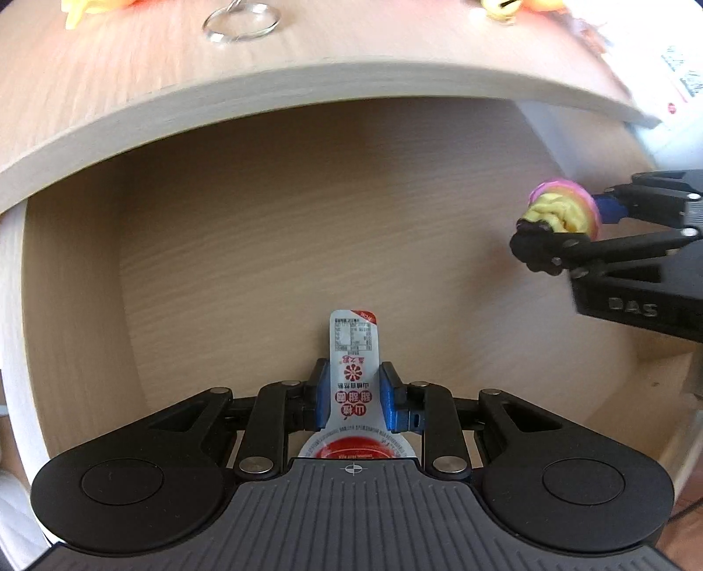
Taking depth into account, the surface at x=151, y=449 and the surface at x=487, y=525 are 7.0 centimeters apart.
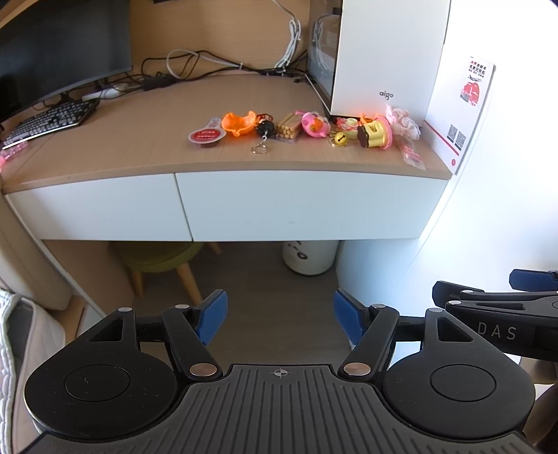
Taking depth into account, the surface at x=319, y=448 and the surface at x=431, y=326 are 6.1 centimeters apart.
